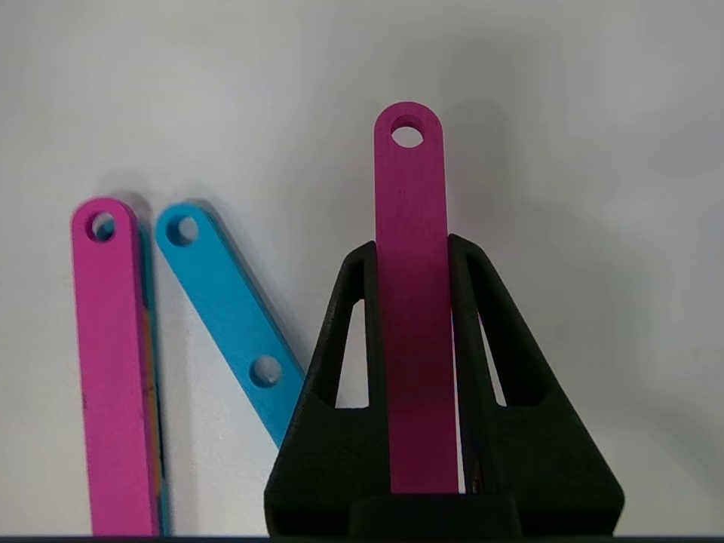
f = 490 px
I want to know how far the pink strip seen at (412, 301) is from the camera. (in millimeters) 122 mm
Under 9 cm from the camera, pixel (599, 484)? Yes
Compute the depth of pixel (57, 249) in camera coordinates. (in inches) 6.4 in
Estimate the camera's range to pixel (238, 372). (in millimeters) 151 mm
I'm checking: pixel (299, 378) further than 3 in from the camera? Yes
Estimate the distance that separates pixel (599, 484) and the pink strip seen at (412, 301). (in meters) 0.061 m
